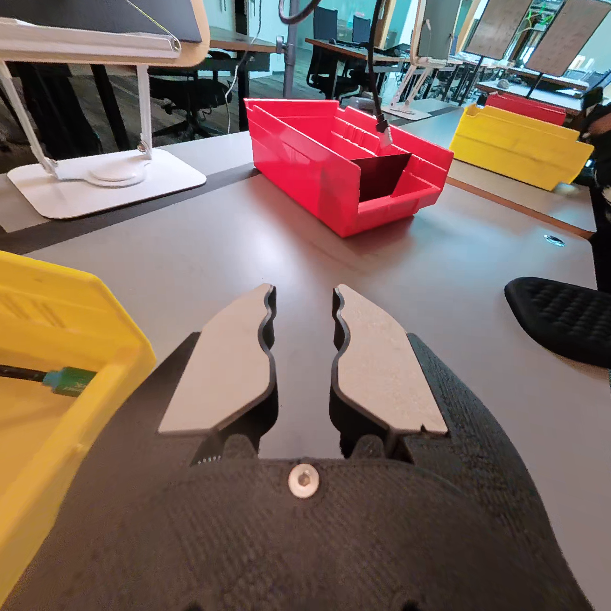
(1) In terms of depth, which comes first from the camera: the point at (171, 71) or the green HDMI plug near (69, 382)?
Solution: green HDMI plug near (69, 382)
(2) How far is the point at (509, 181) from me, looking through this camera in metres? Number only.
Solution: 0.638
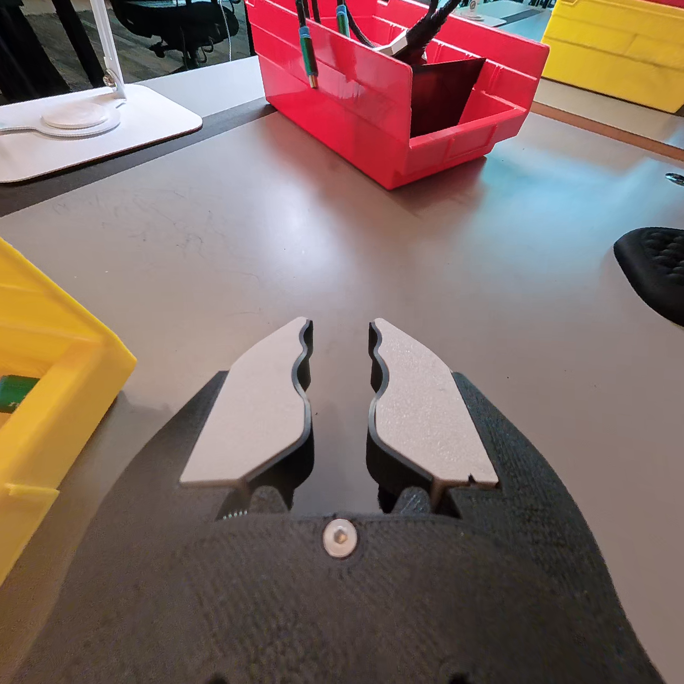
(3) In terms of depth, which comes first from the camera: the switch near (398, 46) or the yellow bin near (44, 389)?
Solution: yellow bin
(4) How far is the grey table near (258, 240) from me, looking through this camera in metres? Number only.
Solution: 0.252
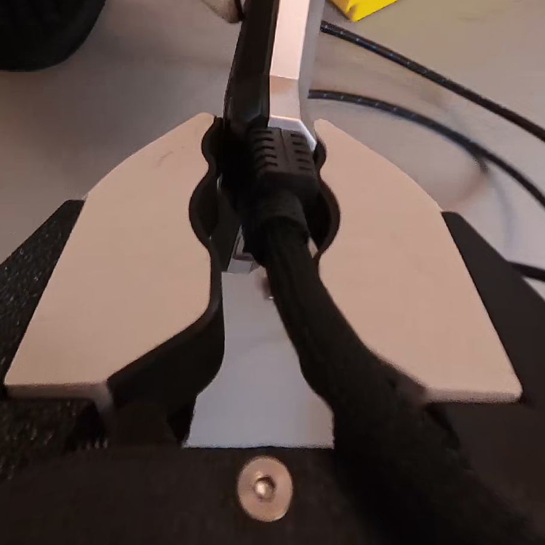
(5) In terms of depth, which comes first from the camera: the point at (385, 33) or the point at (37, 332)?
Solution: point at (37, 332)
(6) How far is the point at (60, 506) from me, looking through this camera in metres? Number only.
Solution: 0.055
